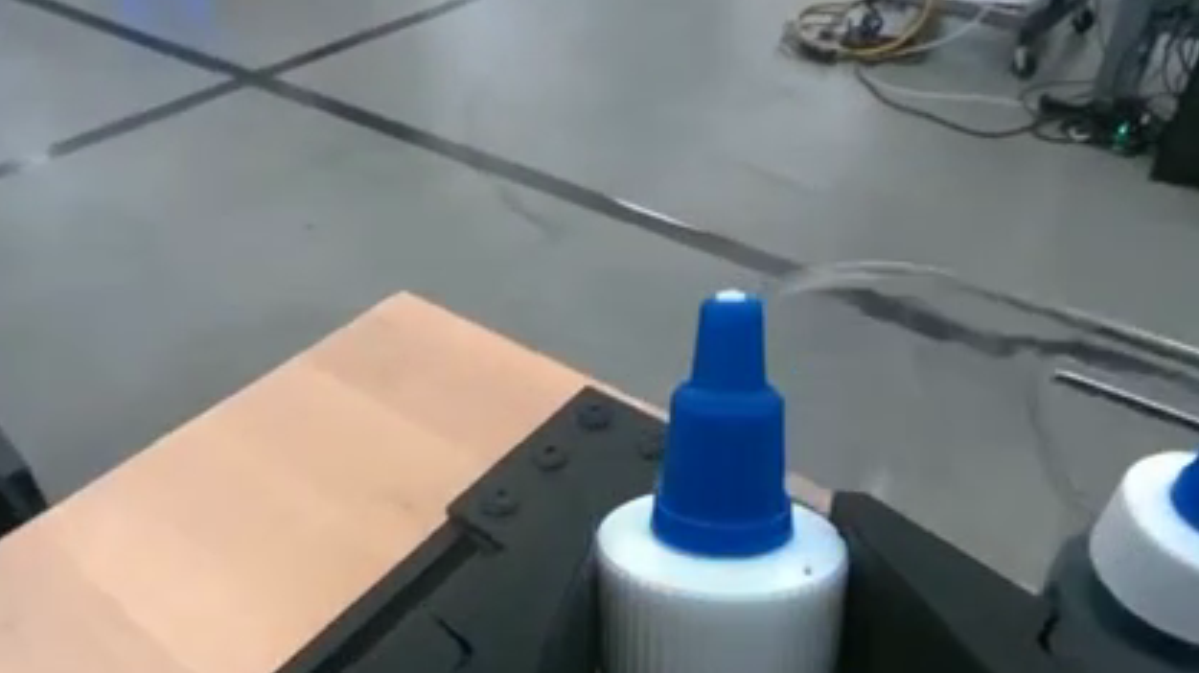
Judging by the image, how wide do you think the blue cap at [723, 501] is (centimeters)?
Approx. 1.0 cm.

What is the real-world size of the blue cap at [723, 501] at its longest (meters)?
Approx. 0.025 m.

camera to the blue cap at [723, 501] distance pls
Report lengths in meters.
Approx. 0.089 m.

